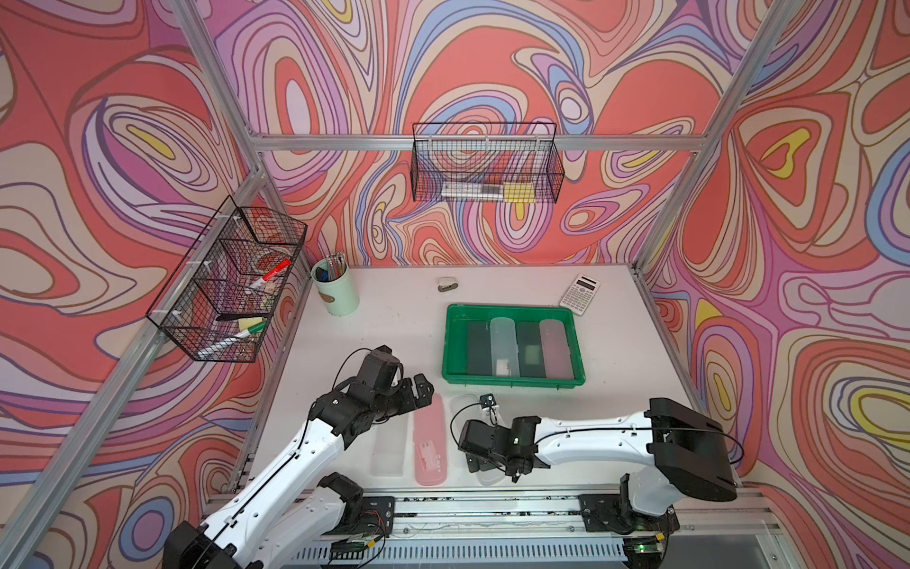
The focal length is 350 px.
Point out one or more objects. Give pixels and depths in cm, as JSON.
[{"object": "grey-pink translucent pencil case", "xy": [559, 364], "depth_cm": 96.6}, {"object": "frosted white pencil case", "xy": [504, 345], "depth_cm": 101.5}, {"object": "green plastic storage tray", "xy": [497, 345], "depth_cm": 102.2}, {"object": "dark green translucent pencil case", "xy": [528, 332], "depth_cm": 102.6}, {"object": "yellow box in basket", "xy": [526, 189], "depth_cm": 93.1}, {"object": "base rail with electronics", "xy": [467, 530], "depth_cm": 73.8}]
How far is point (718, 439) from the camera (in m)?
0.469
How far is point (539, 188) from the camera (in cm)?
91.2
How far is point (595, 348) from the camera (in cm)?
101.6
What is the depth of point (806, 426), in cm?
66.7
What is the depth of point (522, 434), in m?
0.597
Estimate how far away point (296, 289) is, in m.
1.203
